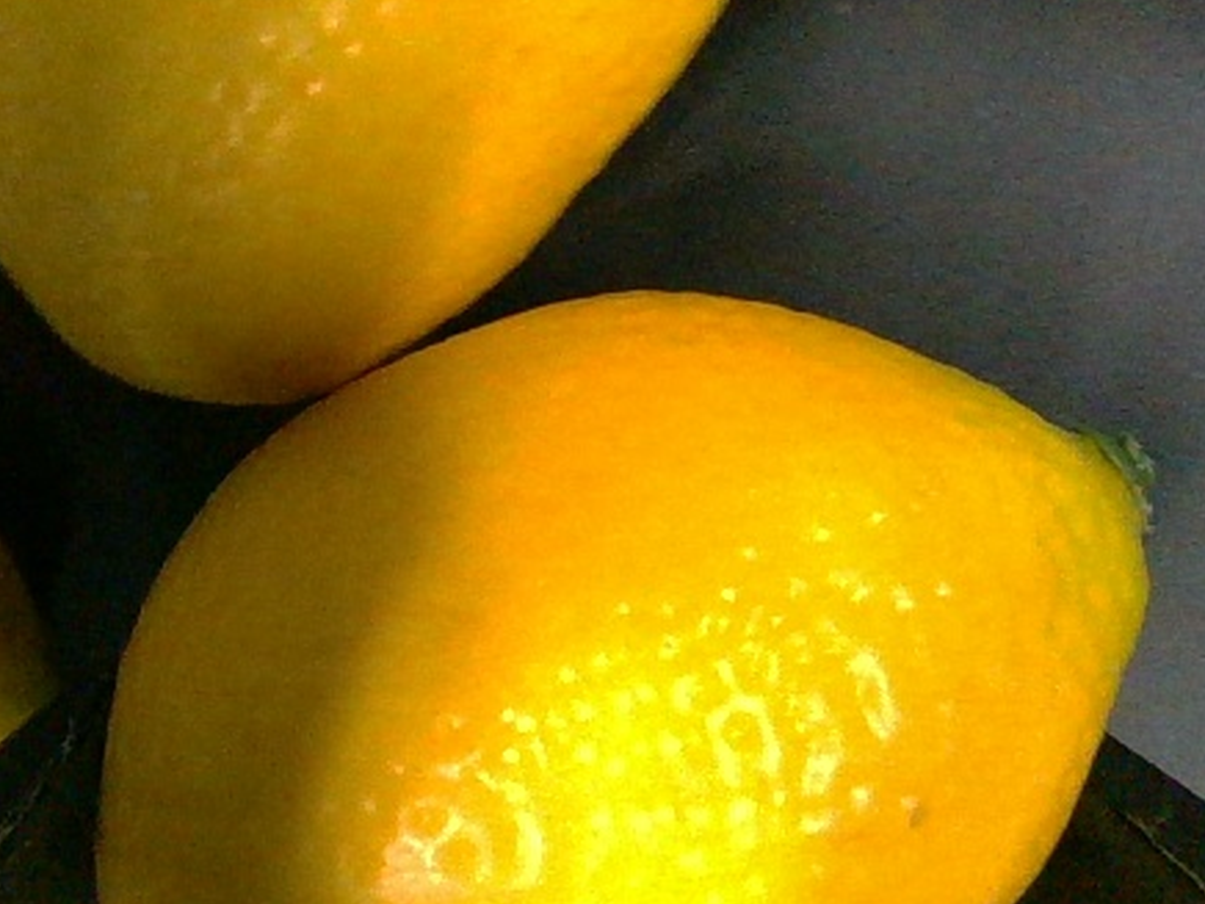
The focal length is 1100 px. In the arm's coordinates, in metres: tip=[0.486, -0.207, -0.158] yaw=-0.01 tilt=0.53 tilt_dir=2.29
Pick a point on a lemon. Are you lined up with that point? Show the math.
Lemon: at (684, 612)
Going straight down, the gripper lands at: (546, 705)
Gap right in the image ≈ 0.017 m
Gap up in the image ≈ 0.019 m
Image right, in the arm's axes = (cos(yaw), sin(yaw)) = (cos(-0.01), sin(-0.01)) = (1.000, -0.010)
Image up, in the arm's axes = (-sin(yaw), cos(yaw)) = (0.010, 1.000)
Move = gap right × image right + gap up × image up = 0.017 × (1.000, -0.010) + 0.019 × (0.010, 1.000) = (0.017, 0.019) m
Goal = tip + move = (0.486, -0.207) + (0.017, 0.019) = (0.503, -0.188) m
Length of the move = √(0.017² + 0.019²) = 0.025 m
Lined up (within 0.02 m)? 0.025 ≥ 0.02, so no
